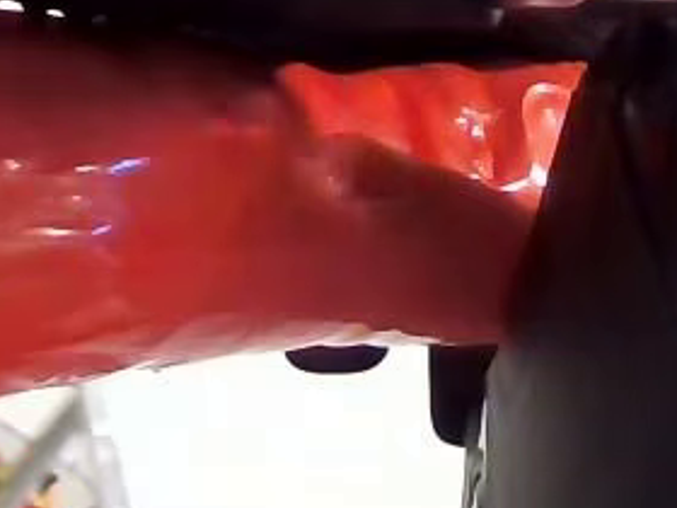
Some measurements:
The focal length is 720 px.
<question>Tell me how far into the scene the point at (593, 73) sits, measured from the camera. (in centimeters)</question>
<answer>5.8</answer>
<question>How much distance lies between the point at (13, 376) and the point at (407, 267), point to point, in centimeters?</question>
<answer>3.9</answer>
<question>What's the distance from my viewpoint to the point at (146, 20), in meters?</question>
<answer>0.070</answer>
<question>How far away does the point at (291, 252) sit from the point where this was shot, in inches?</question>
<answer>2.9</answer>
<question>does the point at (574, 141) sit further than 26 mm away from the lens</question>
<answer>yes</answer>
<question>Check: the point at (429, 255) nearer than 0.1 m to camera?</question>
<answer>yes</answer>
